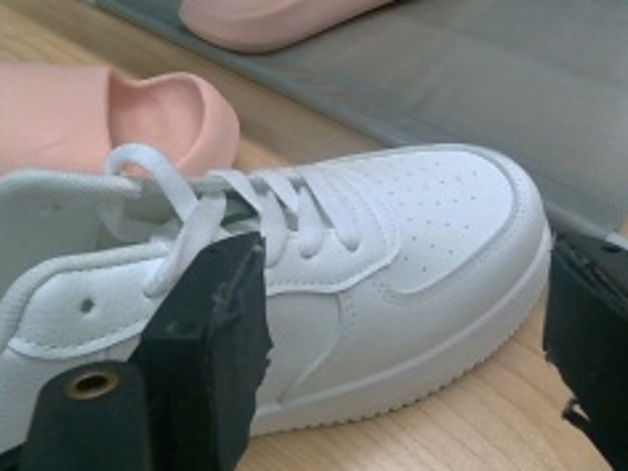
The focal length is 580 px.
<question>In terms of distance to the camera, which is greater: the white sneaker seen at (355, 254) or point (299, 73)?</question>
<answer>point (299, 73)</answer>
<question>Let me know the depth of point (597, 25). Use millimetres.</question>
<answer>about 392 millimeters</answer>
<question>Could you estimate how far point (59, 190) is from the camera, in millimetres?</question>
<answer>about 174 millimeters</answer>
